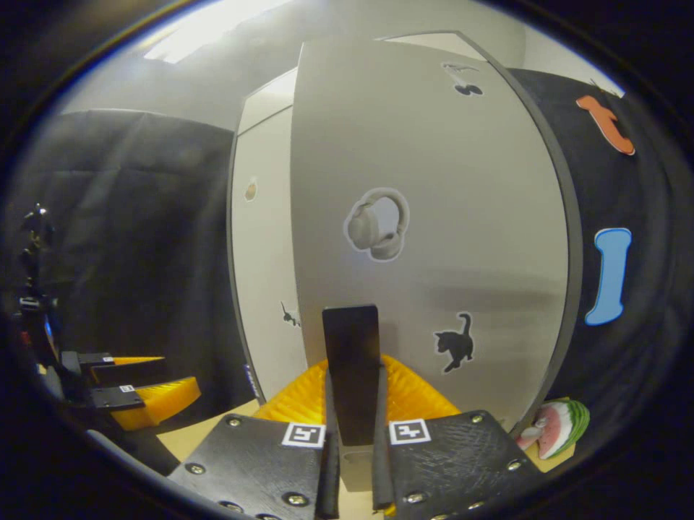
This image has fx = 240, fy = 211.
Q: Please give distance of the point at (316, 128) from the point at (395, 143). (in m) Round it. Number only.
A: 0.08
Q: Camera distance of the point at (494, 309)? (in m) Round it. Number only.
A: 0.14
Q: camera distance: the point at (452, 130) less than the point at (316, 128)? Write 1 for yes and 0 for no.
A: 1
